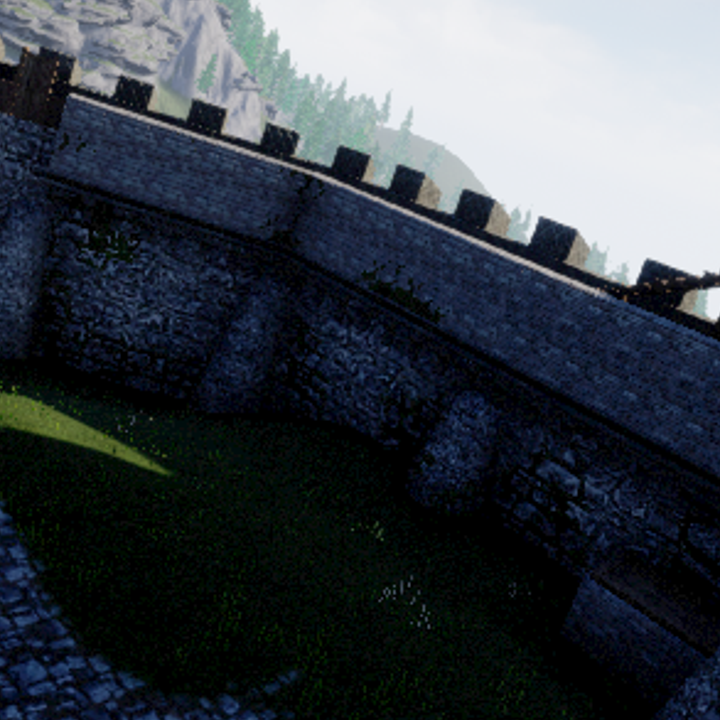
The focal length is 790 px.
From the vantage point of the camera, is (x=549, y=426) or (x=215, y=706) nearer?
(x=215, y=706)

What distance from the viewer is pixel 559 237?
24.2 m

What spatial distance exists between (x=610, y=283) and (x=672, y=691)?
10693 millimetres

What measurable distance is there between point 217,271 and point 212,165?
3.63 metres

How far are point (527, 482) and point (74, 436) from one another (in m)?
11.3

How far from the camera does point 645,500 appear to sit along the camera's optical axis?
19293 mm

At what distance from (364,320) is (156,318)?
752 centimetres

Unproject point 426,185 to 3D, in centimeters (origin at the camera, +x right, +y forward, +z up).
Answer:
(229, 2744, 640)

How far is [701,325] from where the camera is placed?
21567 mm

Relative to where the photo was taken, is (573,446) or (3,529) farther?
(573,446)

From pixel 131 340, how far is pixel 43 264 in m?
3.89

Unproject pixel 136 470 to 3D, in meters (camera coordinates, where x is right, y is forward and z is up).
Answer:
(-5.04, 17.87, -2.29)

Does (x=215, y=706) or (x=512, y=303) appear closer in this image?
(x=215, y=706)

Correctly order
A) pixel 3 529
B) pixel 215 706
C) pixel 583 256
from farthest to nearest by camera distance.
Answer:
pixel 583 256 → pixel 3 529 → pixel 215 706

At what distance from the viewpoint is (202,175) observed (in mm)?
24577

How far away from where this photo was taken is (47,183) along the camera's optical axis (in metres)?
24.4

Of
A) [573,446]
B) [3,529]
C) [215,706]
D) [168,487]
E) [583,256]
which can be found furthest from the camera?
[583,256]

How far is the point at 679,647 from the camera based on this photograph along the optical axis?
16646 millimetres

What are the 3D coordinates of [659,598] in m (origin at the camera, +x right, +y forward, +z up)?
(6.25, 17.92, -4.79)

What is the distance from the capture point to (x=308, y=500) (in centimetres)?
1968

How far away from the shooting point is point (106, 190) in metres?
24.5

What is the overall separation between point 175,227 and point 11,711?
17.0m

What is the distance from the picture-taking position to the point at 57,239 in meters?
25.5
